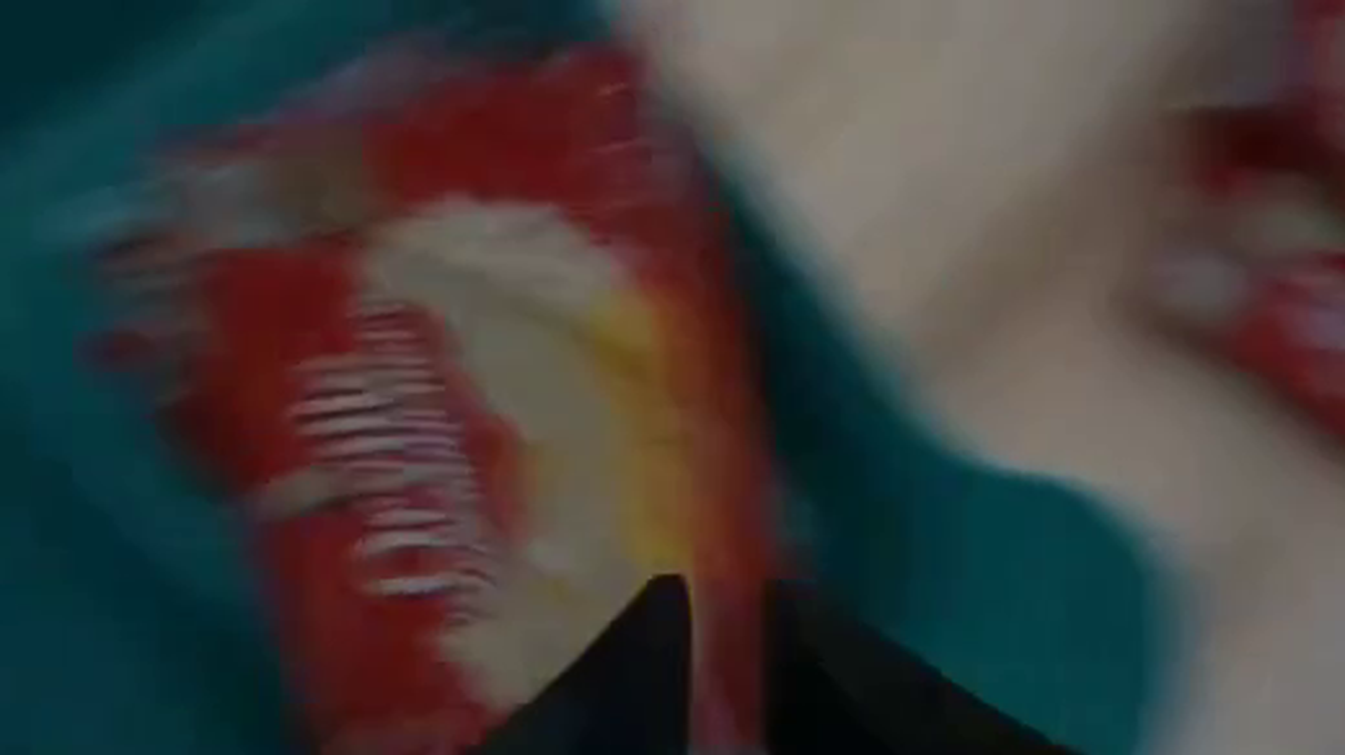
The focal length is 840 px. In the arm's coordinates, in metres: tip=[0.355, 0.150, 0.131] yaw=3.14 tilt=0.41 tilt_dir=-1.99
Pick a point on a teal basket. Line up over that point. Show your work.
Teal basket: pixel (6, 554)
Spot straight below the gripper: (614, 552)
Error right in the picture ≈ -0.141 m
Error up in the picture ≈ 0.003 m
Picture right, in the arm's axes = (cos(yaw), sin(yaw)) = (cos(3.14), sin(3.14)) = (-1.000, 0.002)
Picture up, in the arm's axes = (-sin(yaw), cos(yaw)) = (-0.002, -1.000)
Move = error right × picture right + error up × picture up = -0.141 × (-1.000, 0.002) + 0.003 × (-0.002, -1.000) = (0.141, -0.003) m
Target = tip + move = (0.355, 0.150) + (0.141, -0.003) = (0.496, 0.147) m
Distance to move = √(0.141² + (-0.003)²) = 0.141 m
Lined up already (within 0.02 m)? 0.141 ≥ 0.02, so no
